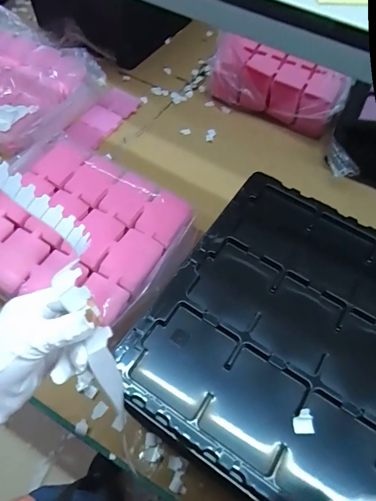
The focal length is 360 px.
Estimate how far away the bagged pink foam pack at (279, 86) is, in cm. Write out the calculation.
Edge pixels: (212, 60), (342, 108)
True size: about 35.8 cm
Size in the image = sqrt((342 - 212)^2 + (108 - 60)^2) = 139 px
Depth = focal length * true size / size in the image = 360 * 35.8 / 139 = 92.7 cm
